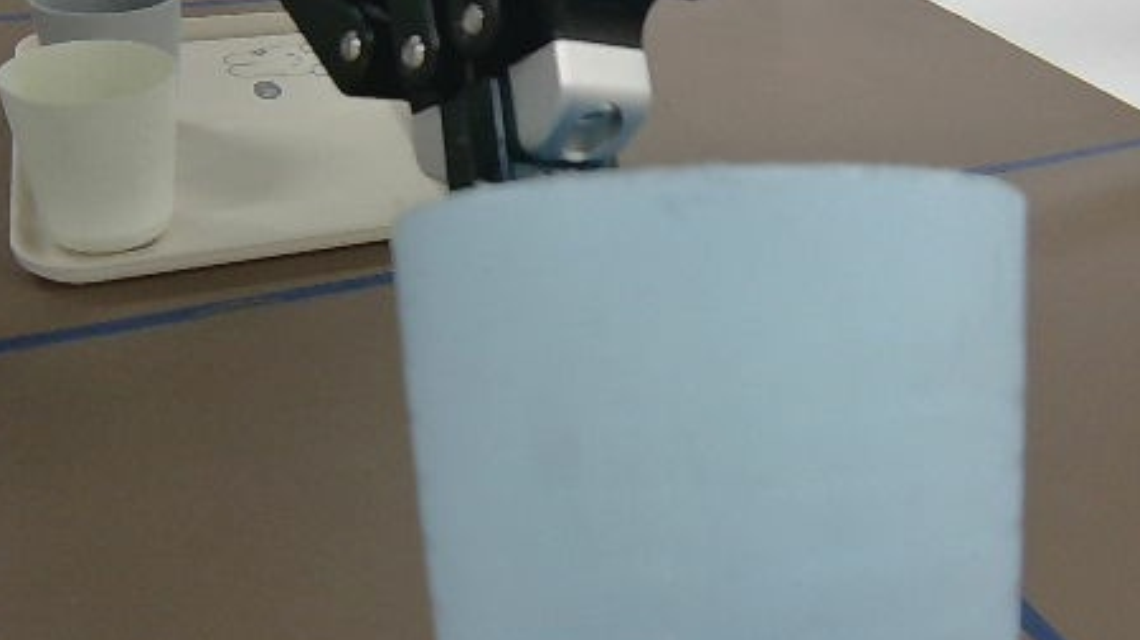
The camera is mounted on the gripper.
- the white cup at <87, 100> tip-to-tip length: 3.9 inches.
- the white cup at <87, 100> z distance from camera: 22.0 inches.
